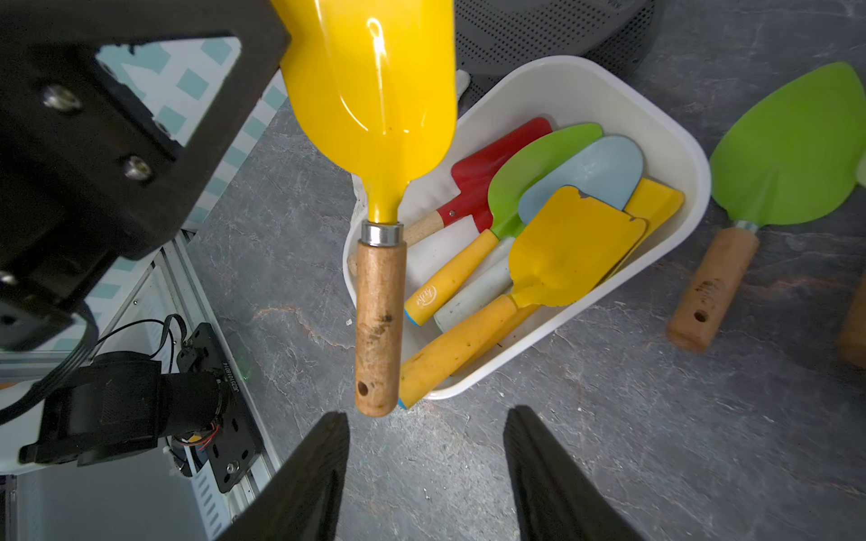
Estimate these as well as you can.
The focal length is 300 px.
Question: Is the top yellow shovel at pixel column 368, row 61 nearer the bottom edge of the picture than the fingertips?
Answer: no

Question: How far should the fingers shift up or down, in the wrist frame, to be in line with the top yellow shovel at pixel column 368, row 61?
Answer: 9.9cm up

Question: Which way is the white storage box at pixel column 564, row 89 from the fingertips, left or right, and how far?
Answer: 10.4cm to the right

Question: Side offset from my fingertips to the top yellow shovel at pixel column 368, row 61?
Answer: 2.1cm to the left

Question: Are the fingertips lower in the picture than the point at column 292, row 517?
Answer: no

